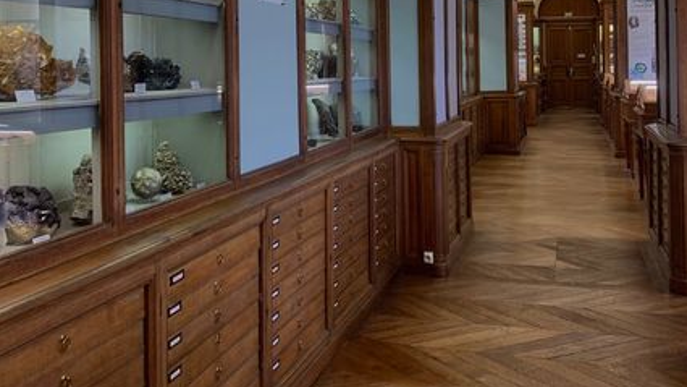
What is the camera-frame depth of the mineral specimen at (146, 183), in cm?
264.6
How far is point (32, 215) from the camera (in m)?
2.045
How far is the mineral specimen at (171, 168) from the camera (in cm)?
284.4
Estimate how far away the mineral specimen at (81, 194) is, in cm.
224.8
